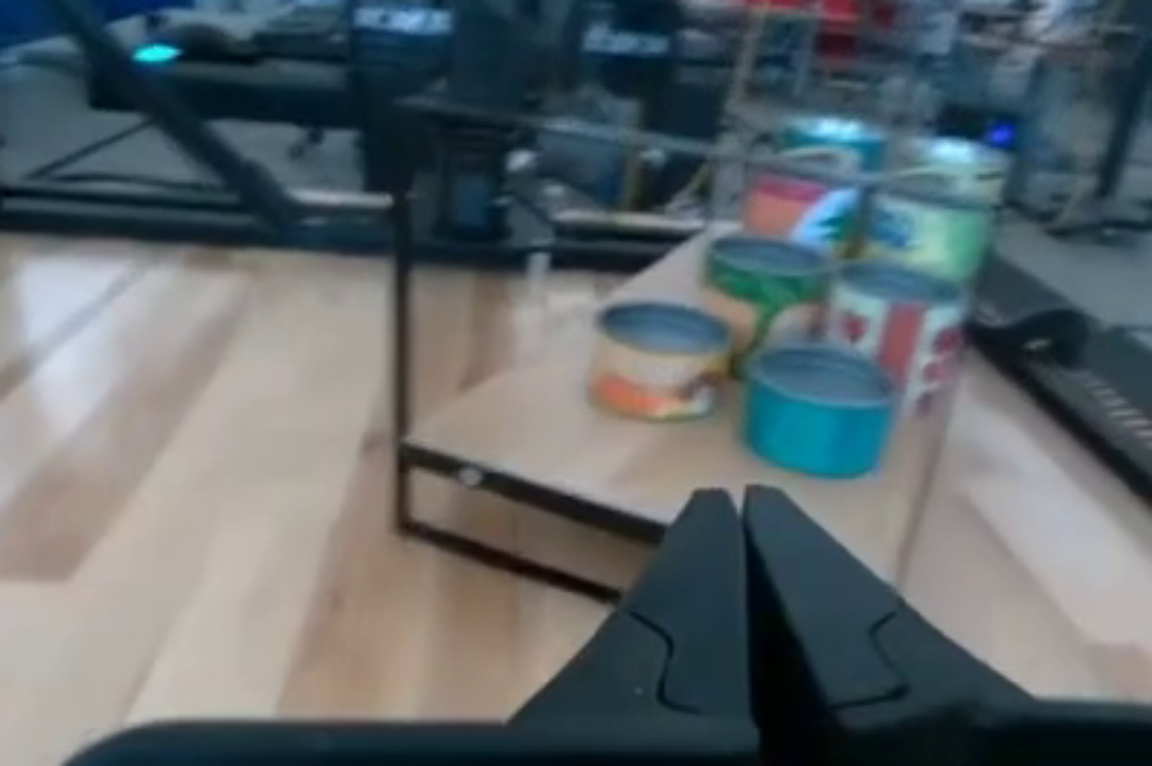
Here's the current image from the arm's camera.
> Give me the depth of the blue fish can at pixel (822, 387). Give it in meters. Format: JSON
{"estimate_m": 0.40}
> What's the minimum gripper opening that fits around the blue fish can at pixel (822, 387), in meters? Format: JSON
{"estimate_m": 0.06}
